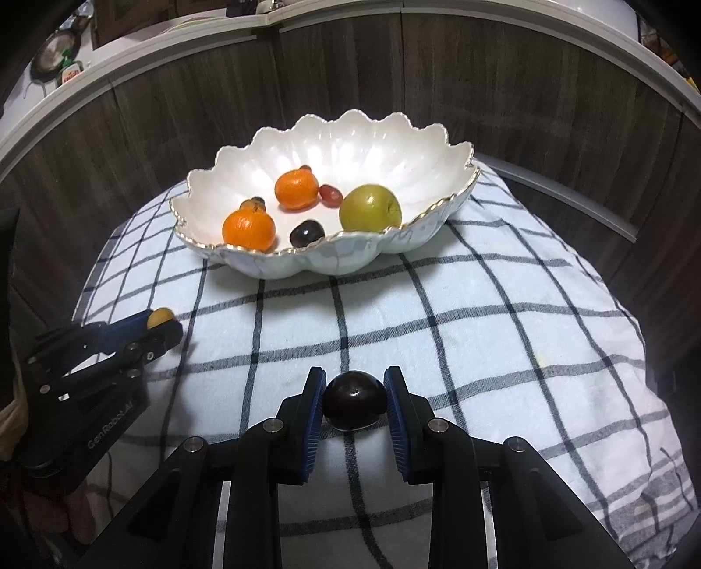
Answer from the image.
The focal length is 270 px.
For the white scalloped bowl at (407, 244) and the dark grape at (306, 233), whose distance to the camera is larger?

the dark grape

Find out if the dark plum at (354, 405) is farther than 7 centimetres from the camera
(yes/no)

yes

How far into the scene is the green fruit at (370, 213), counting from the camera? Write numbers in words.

nineteen centimetres

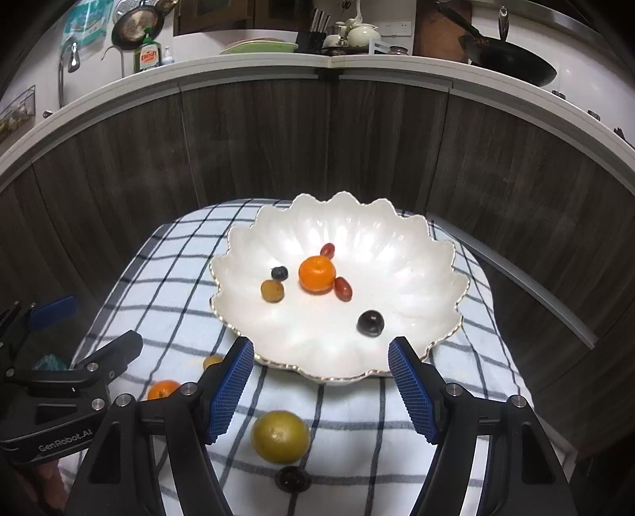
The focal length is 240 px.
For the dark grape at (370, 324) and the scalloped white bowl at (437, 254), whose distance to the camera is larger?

the scalloped white bowl

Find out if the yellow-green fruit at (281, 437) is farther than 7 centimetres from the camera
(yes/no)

yes

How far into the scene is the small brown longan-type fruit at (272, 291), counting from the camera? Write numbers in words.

twenty-eight centimetres

